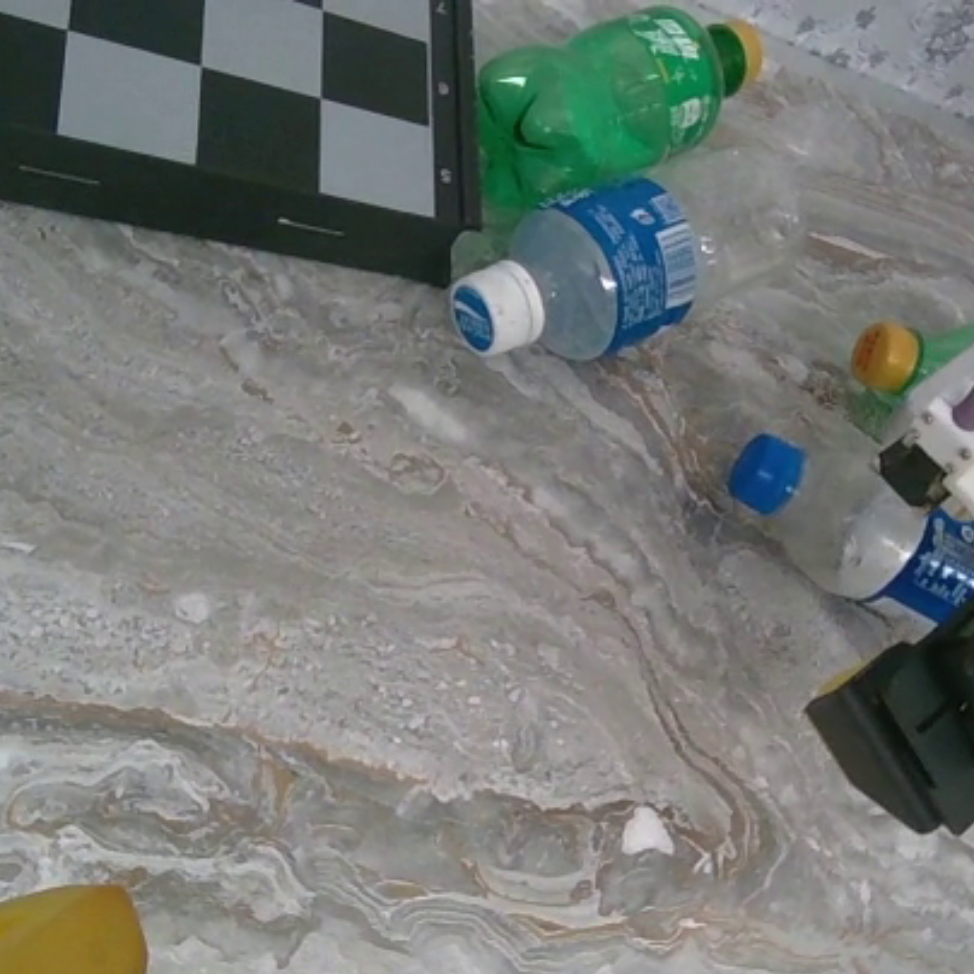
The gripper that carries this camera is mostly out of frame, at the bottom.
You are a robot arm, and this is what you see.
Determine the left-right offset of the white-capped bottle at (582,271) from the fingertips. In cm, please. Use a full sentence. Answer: To be in line with the white-capped bottle at (582,271), the fingertips should slide 1.0 cm to the left.
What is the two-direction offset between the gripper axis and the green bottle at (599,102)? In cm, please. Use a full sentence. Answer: The in-plane displacement from the gripper axis to the green bottle at (599,102) amounts to 0.5 cm to the left and 8.2 cm up.
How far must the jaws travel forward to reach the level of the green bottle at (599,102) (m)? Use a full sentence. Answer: The approach depth from the fingertips to the green bottle at (599,102) is about 0.352 m.
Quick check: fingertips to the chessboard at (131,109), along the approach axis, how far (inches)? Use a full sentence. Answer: Projected onto the approach axis, the distance from the fingertips to the chessboard at (131,109) comes to 10.5 in.
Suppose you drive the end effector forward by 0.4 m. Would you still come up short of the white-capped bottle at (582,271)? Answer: no
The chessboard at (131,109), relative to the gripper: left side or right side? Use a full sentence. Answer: For alignment with the chessboard at (131,109), the direction of travel is left.
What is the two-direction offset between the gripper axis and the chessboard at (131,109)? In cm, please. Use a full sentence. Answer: To center the chessboard at (131,109) on the tool axis, the gripper moves 15.5 cm to the left and 7.8 cm up.
